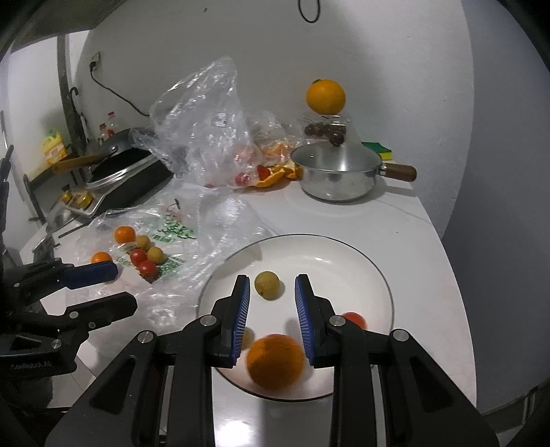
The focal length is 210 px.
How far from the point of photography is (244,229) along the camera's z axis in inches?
9.26

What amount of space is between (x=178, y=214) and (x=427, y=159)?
699mm

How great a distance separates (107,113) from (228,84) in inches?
32.99

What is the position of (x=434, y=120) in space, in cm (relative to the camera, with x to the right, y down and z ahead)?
(48.8, -31.2, 43.4)

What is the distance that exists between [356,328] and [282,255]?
0.576 feet

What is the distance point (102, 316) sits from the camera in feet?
0.32

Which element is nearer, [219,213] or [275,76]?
[219,213]

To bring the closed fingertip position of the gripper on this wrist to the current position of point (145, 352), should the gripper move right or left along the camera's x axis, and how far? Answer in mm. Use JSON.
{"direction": "left", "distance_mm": 46}

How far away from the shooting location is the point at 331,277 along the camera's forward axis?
21.9 cm

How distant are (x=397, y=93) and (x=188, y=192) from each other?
59.8cm

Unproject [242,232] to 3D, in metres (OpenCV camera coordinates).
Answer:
(-0.032, 0.009, 0.232)

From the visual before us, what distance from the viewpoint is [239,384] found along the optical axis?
0.393ft

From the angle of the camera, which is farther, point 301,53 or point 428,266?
point 301,53

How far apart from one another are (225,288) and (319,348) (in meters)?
0.16

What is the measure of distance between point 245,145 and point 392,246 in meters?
0.31

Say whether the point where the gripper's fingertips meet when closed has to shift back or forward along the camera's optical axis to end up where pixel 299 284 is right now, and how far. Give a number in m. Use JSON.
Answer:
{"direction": "back", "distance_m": 0.021}

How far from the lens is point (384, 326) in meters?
0.14

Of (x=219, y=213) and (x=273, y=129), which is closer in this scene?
(x=219, y=213)

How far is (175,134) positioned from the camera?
371mm

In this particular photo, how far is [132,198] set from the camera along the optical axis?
17.80 inches

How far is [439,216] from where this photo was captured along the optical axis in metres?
0.60

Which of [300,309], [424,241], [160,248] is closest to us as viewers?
[300,309]

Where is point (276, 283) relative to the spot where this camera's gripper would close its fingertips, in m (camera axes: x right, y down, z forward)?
(0.004, 0.023, 0.080)

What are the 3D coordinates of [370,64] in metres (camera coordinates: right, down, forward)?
(0.272, -0.443, 0.411)

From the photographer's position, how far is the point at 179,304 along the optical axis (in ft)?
0.68

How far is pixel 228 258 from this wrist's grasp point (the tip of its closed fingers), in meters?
0.11

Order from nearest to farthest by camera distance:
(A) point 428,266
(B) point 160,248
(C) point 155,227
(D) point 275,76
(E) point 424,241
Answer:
(A) point 428,266 < (E) point 424,241 < (B) point 160,248 < (C) point 155,227 < (D) point 275,76
